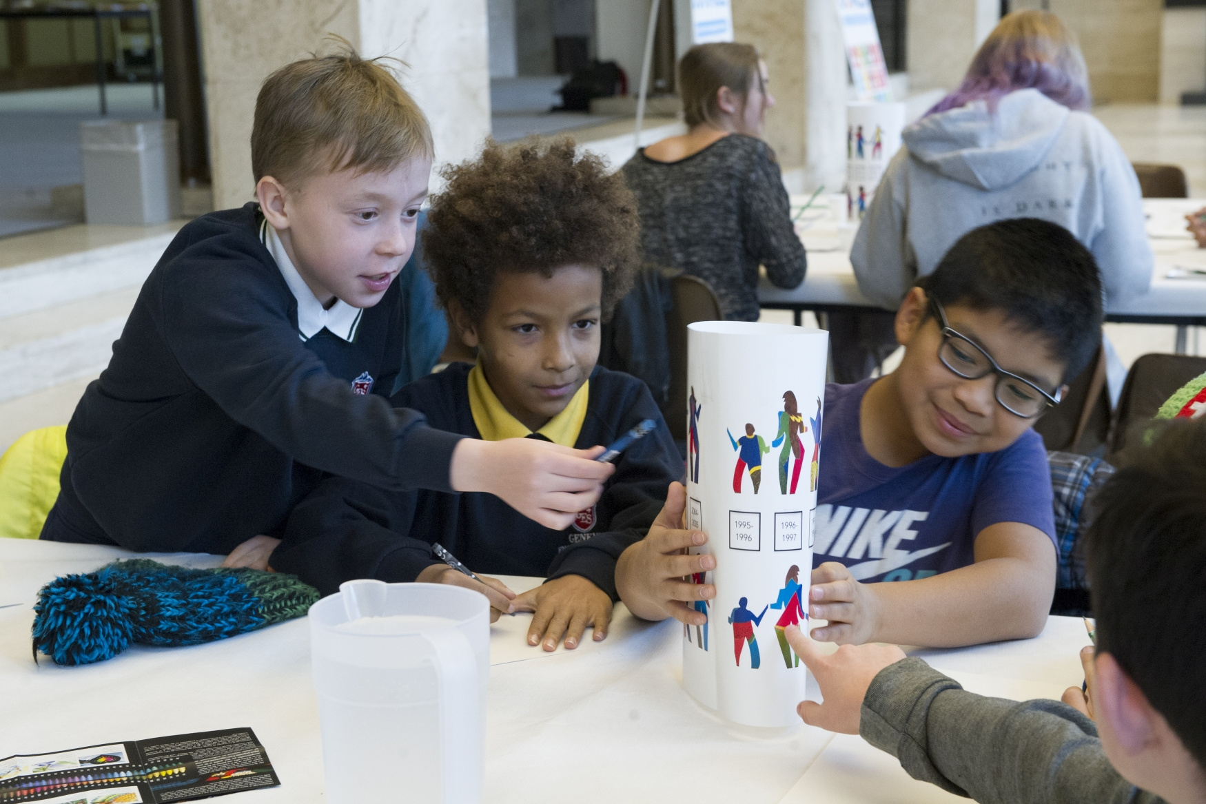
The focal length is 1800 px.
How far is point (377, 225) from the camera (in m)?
1.928
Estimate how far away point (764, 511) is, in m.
1.530
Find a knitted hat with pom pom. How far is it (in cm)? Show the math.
Location: (157, 606)
Endpoints: (34, 621), (316, 592)
Span in the image = sqrt((316 - 34)^2 + (621 - 592)^2) = 283 px
Real span: about 27.2 cm
Distance = focal length * real span / span in the image = 1800 * 27.2 / 283 = 173.0 cm
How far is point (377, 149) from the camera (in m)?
1.898
